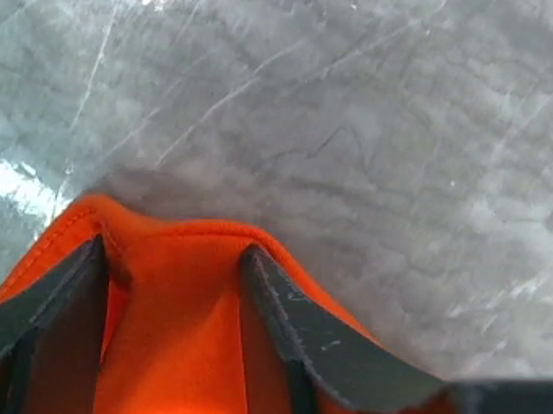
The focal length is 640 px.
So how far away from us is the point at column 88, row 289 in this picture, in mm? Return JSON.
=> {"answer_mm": 121}
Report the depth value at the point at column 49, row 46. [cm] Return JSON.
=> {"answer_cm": 15.2}
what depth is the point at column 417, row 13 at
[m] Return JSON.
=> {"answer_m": 0.159}
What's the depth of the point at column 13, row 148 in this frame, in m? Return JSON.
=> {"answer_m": 0.157}
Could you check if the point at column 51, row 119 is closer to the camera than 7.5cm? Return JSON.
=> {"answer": false}
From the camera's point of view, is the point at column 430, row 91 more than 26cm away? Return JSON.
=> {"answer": false}
